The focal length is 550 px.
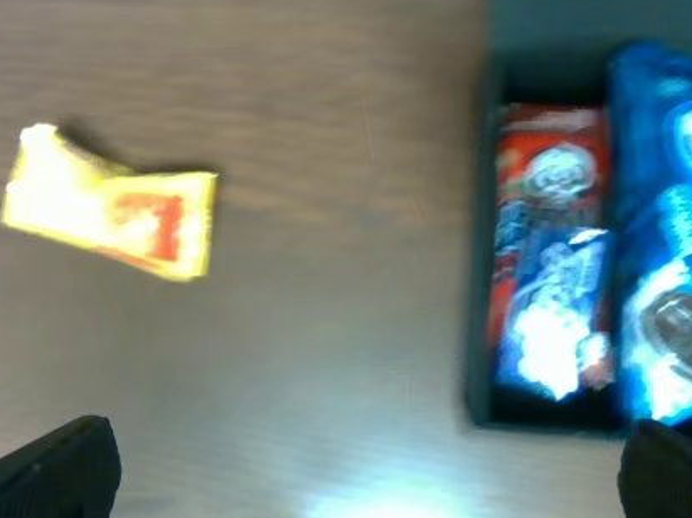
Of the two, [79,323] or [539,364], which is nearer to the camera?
[539,364]

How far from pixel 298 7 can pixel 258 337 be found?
21.6cm

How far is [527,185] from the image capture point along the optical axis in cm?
27.2

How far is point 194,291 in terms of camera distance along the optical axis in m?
0.350

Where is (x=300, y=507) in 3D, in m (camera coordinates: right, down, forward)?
(-0.027, 0.149, 0.328)

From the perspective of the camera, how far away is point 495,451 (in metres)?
0.315

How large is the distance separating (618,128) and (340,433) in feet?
0.739

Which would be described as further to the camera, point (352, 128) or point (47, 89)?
point (47, 89)

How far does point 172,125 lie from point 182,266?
0.096m

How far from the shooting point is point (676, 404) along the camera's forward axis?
0.784 ft

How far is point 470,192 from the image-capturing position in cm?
33.0

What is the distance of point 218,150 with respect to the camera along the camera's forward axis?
35.7cm

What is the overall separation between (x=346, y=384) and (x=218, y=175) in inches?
6.11

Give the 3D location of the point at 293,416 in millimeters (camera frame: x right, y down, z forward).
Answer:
(-31, 96, 334)

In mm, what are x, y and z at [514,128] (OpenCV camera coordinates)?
(86, -67, 276)

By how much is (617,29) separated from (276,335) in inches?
9.71

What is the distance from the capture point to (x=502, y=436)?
0.315 metres

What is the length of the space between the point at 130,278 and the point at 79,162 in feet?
0.259

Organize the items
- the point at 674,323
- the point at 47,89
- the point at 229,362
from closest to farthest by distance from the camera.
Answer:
1. the point at 674,323
2. the point at 229,362
3. the point at 47,89

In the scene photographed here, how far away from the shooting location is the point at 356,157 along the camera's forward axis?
13.50 inches

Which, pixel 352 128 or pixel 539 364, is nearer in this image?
pixel 539 364

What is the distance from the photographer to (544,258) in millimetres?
260

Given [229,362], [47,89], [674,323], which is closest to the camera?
[674,323]
